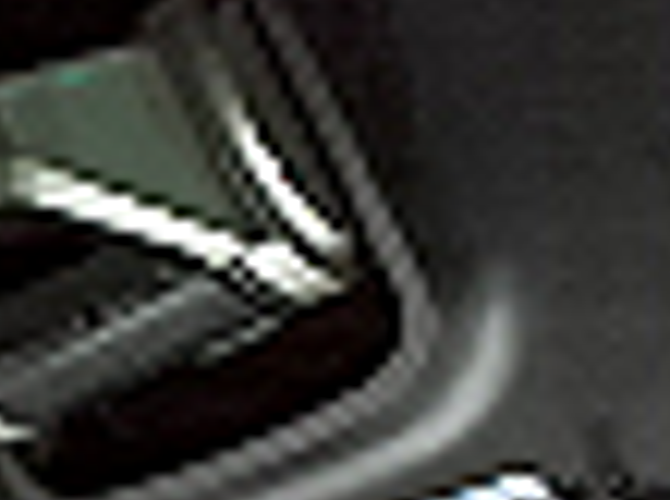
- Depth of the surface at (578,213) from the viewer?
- 40.7 centimetres
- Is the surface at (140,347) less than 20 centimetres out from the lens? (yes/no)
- no
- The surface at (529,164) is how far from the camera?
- 41.1 centimetres
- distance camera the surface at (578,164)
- 40.7 centimetres
